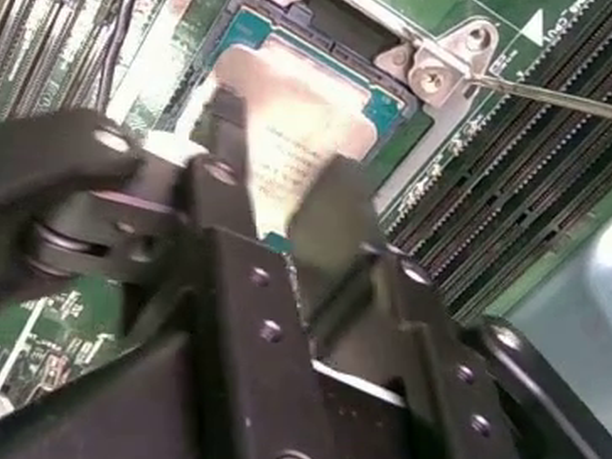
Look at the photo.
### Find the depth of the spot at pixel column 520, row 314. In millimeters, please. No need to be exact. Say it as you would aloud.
two hundred one millimetres

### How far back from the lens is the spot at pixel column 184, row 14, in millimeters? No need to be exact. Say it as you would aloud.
one hundred fifty millimetres

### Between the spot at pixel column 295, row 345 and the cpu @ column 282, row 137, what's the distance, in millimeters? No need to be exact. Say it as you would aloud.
eighty-eight millimetres

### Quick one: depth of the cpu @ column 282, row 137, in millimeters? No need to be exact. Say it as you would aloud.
one hundred sixty-one millimetres

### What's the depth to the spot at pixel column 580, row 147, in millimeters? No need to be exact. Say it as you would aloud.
one hundred seventy-one millimetres

